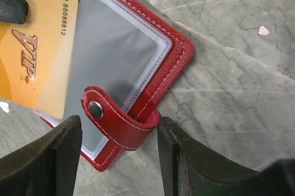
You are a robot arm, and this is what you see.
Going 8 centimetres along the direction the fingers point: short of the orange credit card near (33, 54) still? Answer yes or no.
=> no
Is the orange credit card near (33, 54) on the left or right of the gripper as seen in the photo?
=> left
